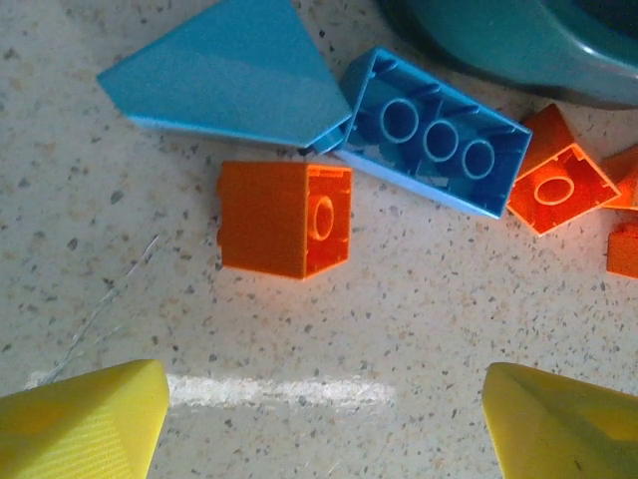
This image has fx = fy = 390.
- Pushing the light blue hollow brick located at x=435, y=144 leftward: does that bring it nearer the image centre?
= yes
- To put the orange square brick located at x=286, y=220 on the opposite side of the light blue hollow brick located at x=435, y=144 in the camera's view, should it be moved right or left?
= right
